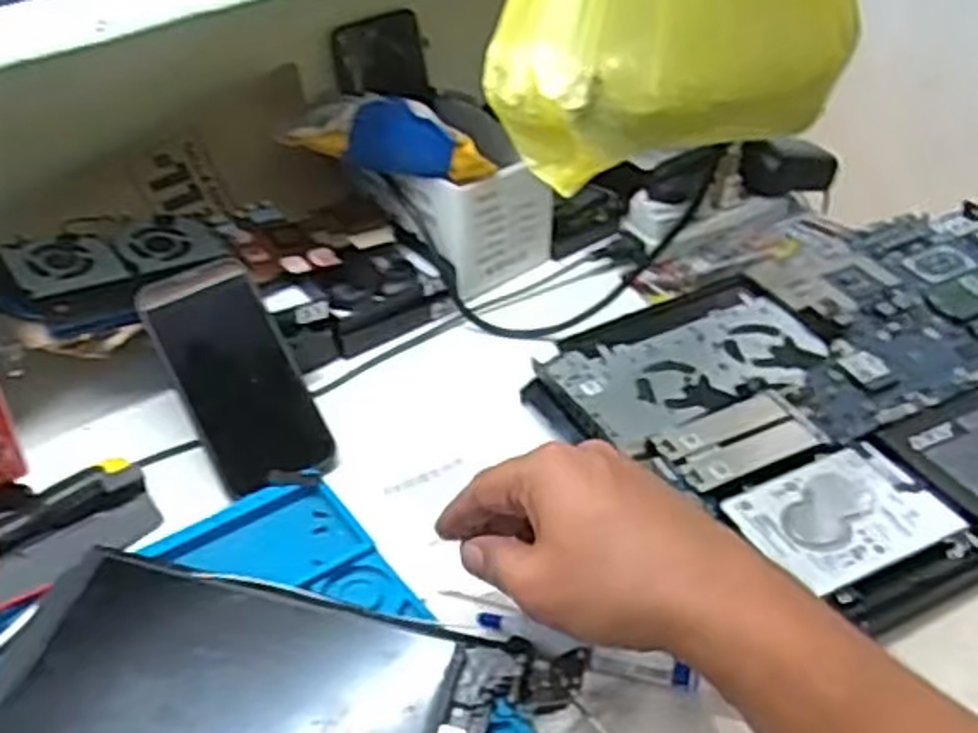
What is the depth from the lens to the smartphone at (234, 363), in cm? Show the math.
Edge pixels: (183, 272), (285, 475)
True size across the line of sight ≈ 14.1 cm
Size in the image = √((285 - 183)² + (475 - 272)²) = 227 px
Focal length ≈ 960 px
Depth = focal length · true size / size in the image = 960 · 14.1 / 227 = 59.6 cm
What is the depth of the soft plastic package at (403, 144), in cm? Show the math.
Edge pixels: (283, 141), (494, 163)
True size across the line of sight ≈ 14.6 cm
Size in the image = √((494 - 283)² + (163 - 141)²) = 212 px
Depth = focal length · true size / size in the image = 960 · 14.6 / 212 = 66.1 cm
